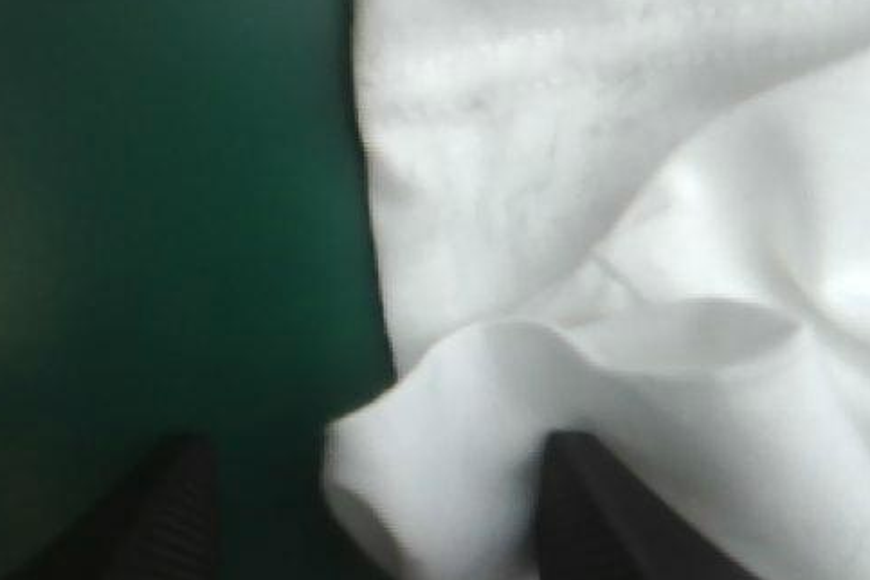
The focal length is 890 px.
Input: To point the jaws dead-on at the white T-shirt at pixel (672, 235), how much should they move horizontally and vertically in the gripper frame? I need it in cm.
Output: right 3.9, up 3.2
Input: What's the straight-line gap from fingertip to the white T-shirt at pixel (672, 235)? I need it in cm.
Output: 5.2
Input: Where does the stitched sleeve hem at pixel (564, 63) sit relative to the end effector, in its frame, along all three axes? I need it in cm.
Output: right 2.3, up 5.5, forward 1.6
